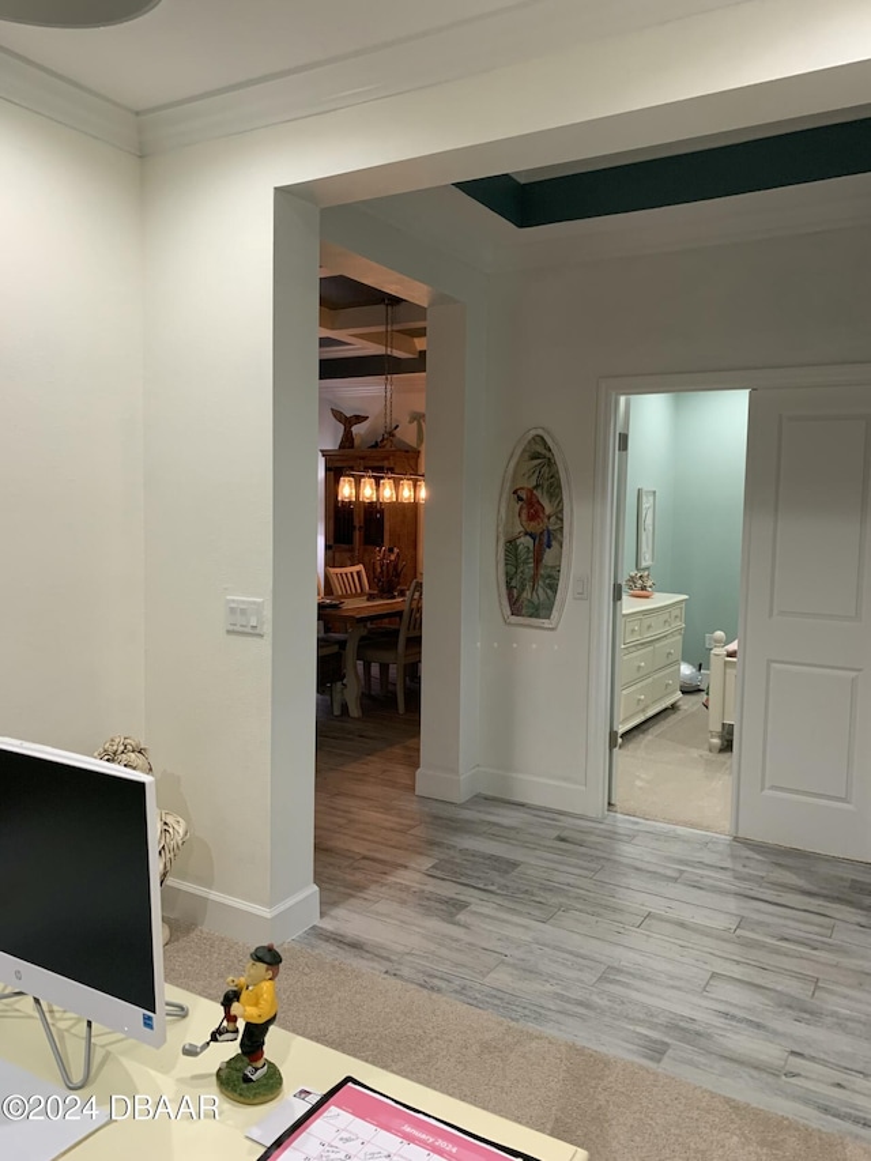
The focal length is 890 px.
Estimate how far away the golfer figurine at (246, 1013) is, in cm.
127.8
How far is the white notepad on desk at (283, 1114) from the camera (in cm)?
123.1
